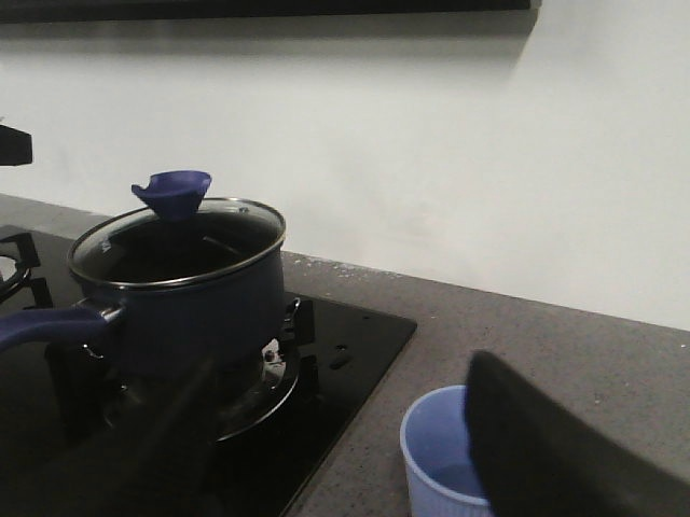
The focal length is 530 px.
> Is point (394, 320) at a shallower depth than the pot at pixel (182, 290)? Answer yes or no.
no
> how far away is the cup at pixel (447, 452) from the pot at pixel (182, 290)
approximately 0.318 meters
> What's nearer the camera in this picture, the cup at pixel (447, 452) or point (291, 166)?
the cup at pixel (447, 452)
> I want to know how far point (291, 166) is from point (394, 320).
approximately 0.241 meters
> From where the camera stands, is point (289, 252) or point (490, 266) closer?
point (490, 266)
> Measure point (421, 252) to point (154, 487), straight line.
approximately 0.569 meters
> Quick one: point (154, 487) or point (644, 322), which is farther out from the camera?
point (644, 322)
